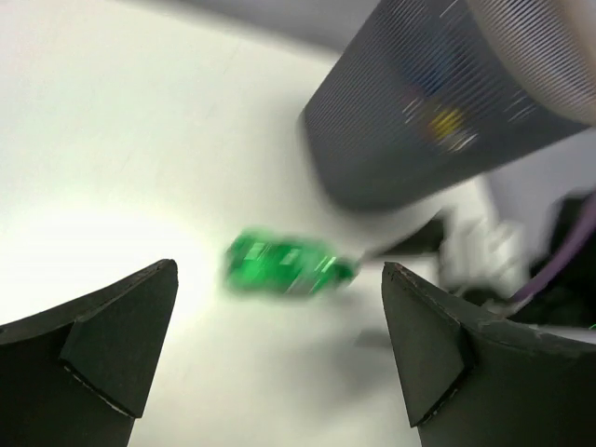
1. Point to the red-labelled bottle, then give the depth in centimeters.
I don't see a red-labelled bottle.
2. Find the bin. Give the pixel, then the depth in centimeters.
x=438, y=102, 34.5 cm
